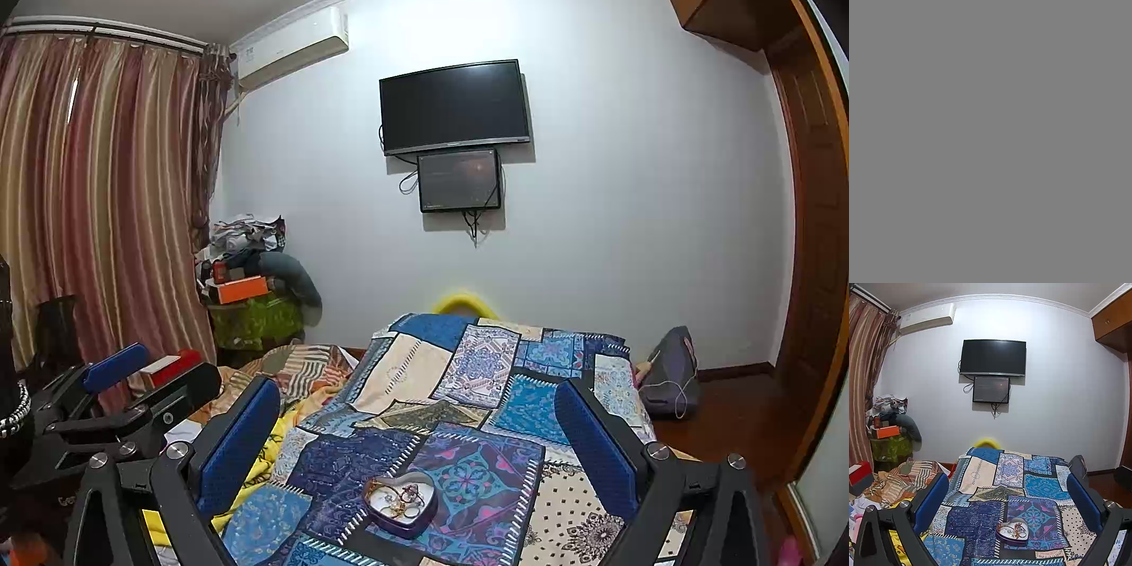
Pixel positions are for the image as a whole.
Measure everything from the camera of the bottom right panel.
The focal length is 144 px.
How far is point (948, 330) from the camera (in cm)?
136.9
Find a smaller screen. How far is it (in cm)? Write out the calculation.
Location: (990, 390)
Edges: (990, 402), (991, 376)
Apparent size = sqrt((991 - 990)**2 + (402 - 376)**2) = 26 px
Physical size ~ 28.5 cm
Distance from the camera = focal length * physical size / apparent size = 144 * 28.5 / 26 = 157.8 cm
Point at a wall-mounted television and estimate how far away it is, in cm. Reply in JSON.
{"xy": [993, 357], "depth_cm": 141.8}
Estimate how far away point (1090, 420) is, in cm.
169.8
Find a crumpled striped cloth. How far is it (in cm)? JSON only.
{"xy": [907, 478], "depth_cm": 84.2}
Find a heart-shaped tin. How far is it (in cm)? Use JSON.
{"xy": [1012, 532], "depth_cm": 33.9}
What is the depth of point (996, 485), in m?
0.726
